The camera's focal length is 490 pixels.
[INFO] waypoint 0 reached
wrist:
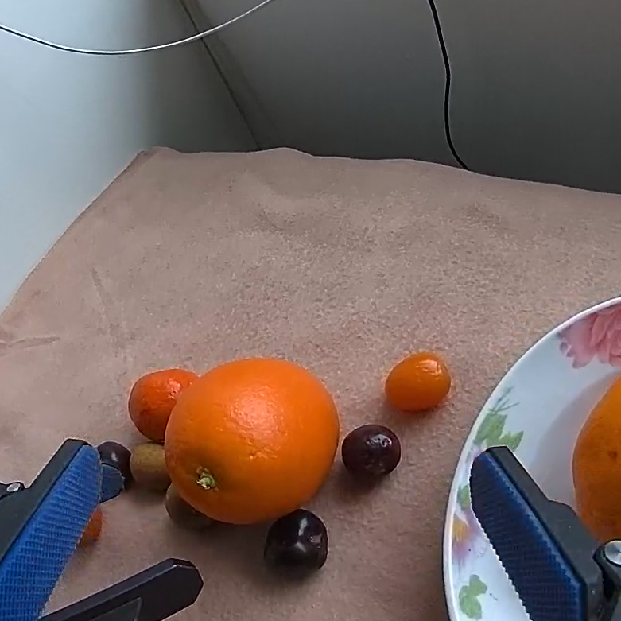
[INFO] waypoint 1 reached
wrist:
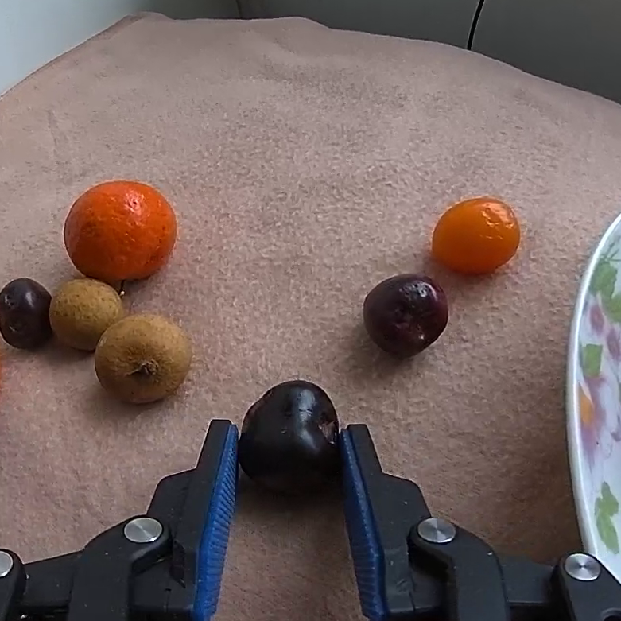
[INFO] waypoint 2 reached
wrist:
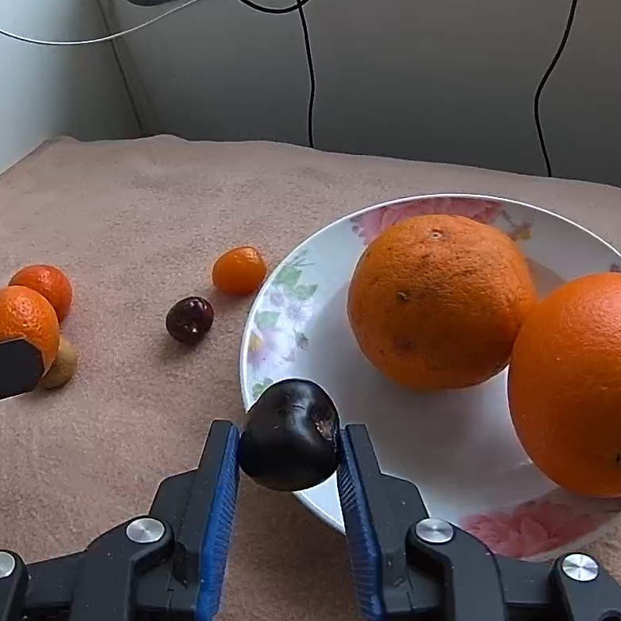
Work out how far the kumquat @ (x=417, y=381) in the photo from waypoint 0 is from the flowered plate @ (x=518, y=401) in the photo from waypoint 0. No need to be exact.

The kumquat @ (x=417, y=381) in the photo from waypoint 0 and the flowered plate @ (x=518, y=401) in the photo from waypoint 0 are 45 millimeters apart.

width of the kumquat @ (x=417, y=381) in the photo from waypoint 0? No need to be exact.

The physical width of the kumquat @ (x=417, y=381) in the photo from waypoint 0 comes out to 29 millimeters.

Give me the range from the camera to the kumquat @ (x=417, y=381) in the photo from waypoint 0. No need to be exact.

Along the camera's viewing axis, the kumquat @ (x=417, y=381) in the photo from waypoint 0 is 194 millimeters out.

